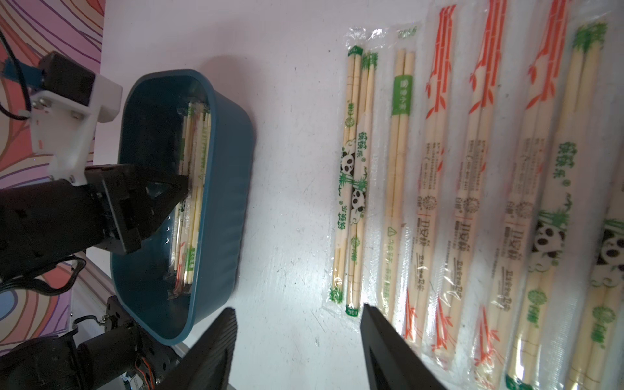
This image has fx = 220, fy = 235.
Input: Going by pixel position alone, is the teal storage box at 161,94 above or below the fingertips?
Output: The teal storage box at 161,94 appears above the fingertips in the picture.
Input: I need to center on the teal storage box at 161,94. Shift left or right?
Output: Easy: left.
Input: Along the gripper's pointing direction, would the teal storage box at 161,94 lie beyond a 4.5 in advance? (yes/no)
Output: Yes
